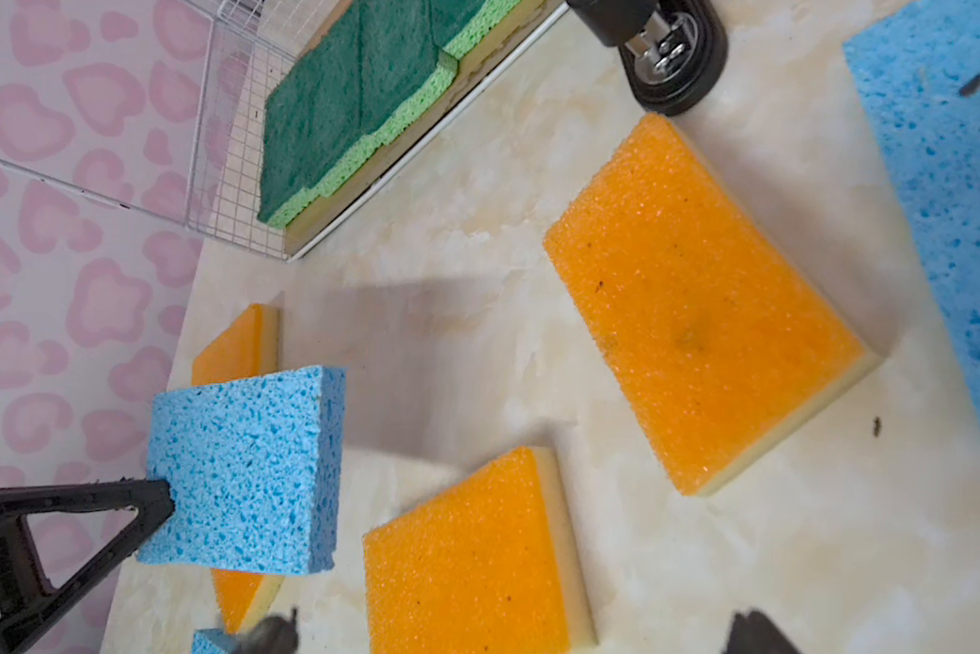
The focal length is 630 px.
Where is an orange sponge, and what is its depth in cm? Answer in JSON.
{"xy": [728, 347], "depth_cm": 19.7}
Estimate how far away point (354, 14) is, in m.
0.43
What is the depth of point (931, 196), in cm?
17.2
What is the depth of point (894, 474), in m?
0.17
